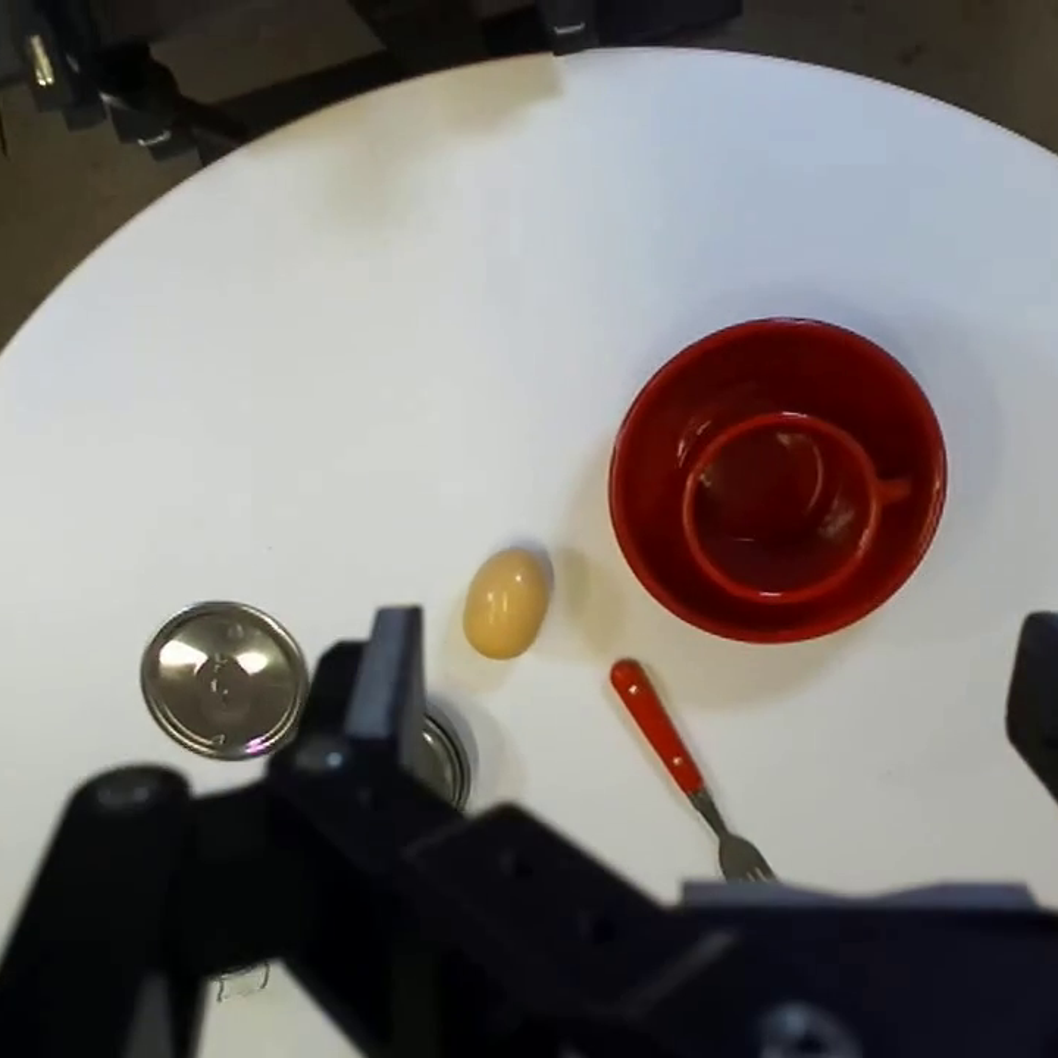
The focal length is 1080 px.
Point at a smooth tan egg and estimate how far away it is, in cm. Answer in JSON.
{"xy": [506, 600], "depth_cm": 56.4}
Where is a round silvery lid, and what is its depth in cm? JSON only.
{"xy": [225, 666], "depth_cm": 62.2}
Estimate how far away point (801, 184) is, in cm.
54.4
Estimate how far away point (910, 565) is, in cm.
52.9
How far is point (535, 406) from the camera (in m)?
0.58
